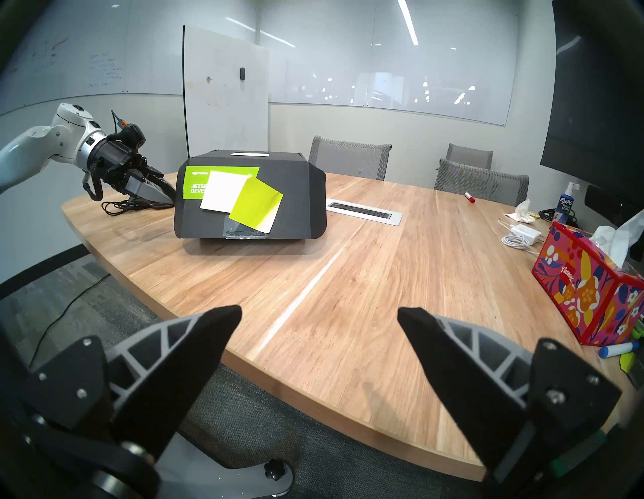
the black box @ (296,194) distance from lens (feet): 1.5
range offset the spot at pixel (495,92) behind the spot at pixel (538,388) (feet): 6.6
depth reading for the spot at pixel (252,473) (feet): 1.9
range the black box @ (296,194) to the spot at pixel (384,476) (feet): 3.1
